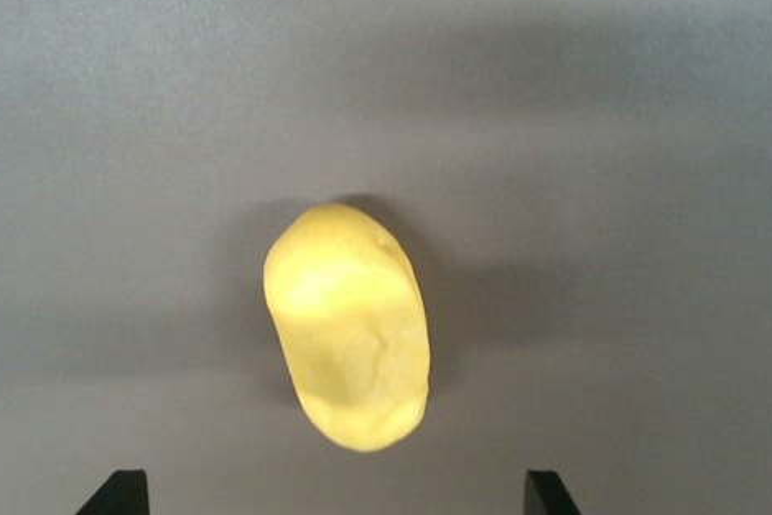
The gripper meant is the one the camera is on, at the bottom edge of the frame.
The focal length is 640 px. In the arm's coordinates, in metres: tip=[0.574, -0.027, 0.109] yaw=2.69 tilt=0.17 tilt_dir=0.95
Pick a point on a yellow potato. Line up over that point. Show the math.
Yellow potato: at (344, 301)
Going straight down, the gripper lands at: (352, 407)
Offset right in the image ≈ -0.001 m
Offset up in the image ≈ 0.039 m
Image right, in the arm's axes = (cos(yaw), sin(yaw)) = (cos(2.69), sin(2.69)) = (-0.900, 0.436)
Image up, in the arm's axes = (-sin(yaw), cos(yaw)) = (-0.436, -0.900)
Move = offset right · image right + offset up · image up = -0.001 · (-0.900, 0.436) + 0.039 · (-0.436, -0.900) = (-0.016, -0.036) m
Target = tip + move = (0.574, -0.027) + (-0.016, -0.036) = (0.558, -0.063) m
Distance to move = √((-0.016)² + (-0.036)²) = 0.039 m
Already lined up (within 0.02 m)? 0.039 ≥ 0.02, so no
